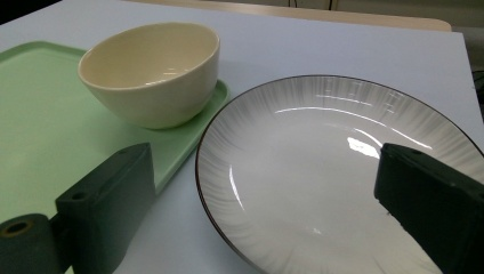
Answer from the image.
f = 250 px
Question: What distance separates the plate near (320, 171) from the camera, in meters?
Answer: 0.188

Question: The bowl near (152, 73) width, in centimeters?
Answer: 11.2

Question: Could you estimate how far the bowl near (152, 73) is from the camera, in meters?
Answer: 0.271

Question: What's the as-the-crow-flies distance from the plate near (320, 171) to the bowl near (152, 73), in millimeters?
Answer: 202

